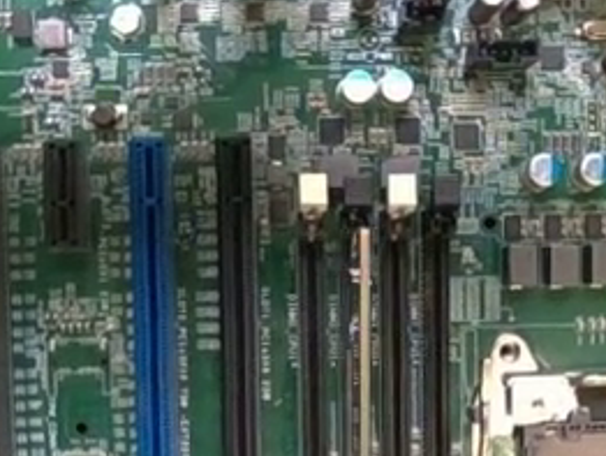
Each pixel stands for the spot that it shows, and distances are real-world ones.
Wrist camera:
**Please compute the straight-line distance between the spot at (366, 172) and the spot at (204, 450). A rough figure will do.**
8 centimeters

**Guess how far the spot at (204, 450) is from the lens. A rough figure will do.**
23 centimeters

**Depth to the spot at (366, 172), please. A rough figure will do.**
23 centimeters

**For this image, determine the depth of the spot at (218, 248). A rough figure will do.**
22 centimeters

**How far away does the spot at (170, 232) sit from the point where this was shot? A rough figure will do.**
22 centimeters

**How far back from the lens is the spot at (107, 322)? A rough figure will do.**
23 centimeters

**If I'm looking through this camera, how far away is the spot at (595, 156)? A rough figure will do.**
23 centimeters

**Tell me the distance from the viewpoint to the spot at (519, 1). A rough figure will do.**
22 centimeters

